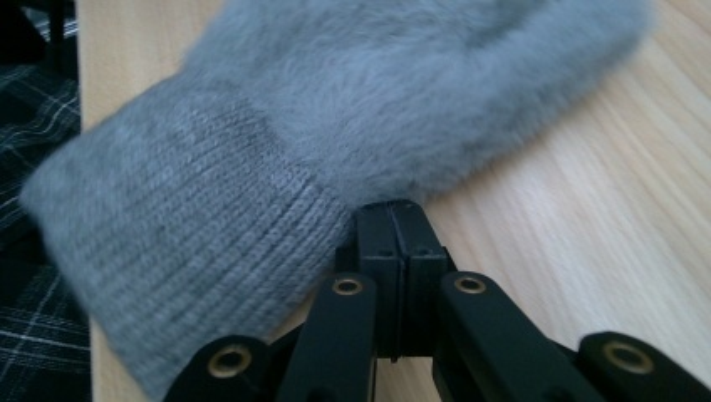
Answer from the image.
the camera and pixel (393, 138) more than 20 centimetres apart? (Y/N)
N
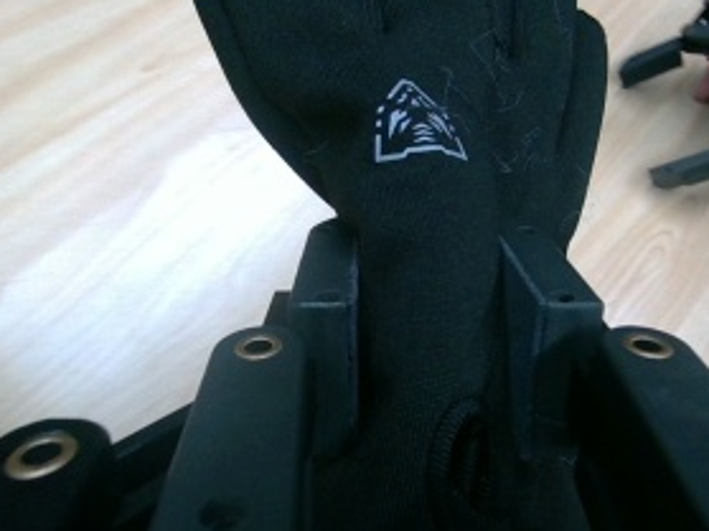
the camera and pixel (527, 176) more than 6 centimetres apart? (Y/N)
Y
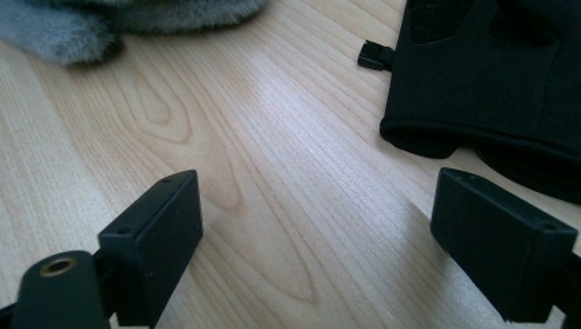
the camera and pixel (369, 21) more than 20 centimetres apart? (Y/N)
N
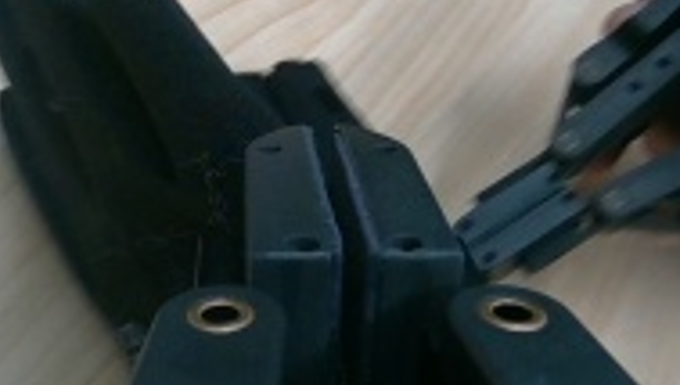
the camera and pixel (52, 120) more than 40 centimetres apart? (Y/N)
N
